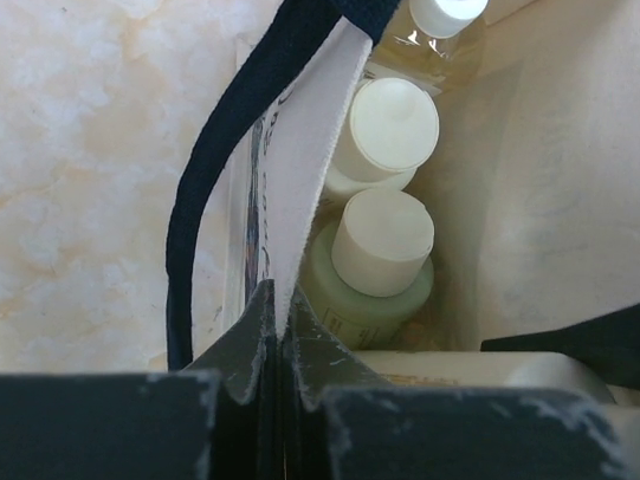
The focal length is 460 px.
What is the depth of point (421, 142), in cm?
21.8
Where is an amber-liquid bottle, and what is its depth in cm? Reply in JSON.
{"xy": [445, 15], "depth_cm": 19.8}
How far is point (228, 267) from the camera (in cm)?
35.2
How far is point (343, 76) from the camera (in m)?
0.121
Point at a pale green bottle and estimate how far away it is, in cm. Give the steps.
Pixel: (374, 268)
Edges: (322, 229), (423, 303)
Size in the image = √((423 − 322)² + (303 − 229)²) = 125 px
True size ≈ 6.7 cm
Distance = focal length × true size / size in the image = 460 × 6.7 / 125 = 24.7 cm
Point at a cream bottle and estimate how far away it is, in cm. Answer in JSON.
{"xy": [387, 130], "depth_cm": 21.4}
